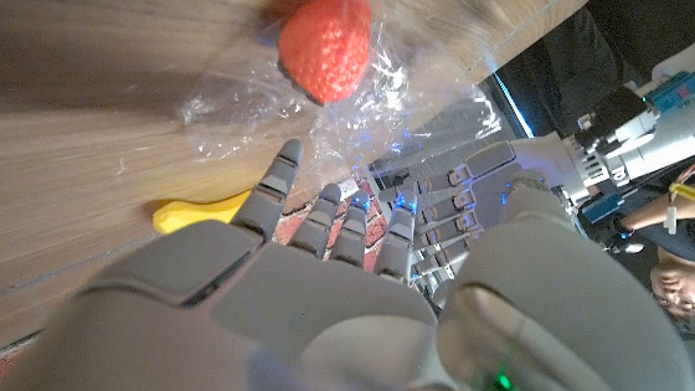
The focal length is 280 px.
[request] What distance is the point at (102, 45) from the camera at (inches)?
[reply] 4.0
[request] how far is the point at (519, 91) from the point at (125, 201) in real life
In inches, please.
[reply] 65.6
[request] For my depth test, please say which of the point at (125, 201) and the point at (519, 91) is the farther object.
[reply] point at (519, 91)
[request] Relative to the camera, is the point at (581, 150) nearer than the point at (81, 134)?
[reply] No
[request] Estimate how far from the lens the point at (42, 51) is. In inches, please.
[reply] 3.7
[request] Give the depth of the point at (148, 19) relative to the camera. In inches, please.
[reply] 4.0
